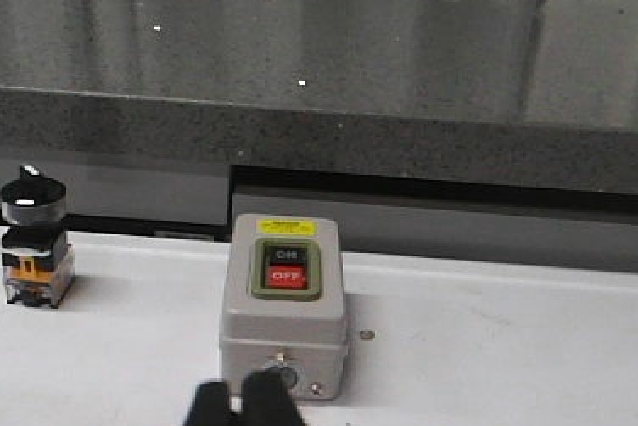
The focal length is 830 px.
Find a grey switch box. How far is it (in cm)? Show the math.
Location: (284, 304)
Edges: (225, 302), (345, 310)
Apparent size = √((345 - 225)² + (310 - 302)²) = 120 px
Physical size ≈ 5.5 cm
Depth = focal length · physical size / apparent size = 830 · 5.5 / 120 = 38.0 cm
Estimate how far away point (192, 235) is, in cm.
54.5
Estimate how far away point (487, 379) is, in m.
0.422
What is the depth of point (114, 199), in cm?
54.2
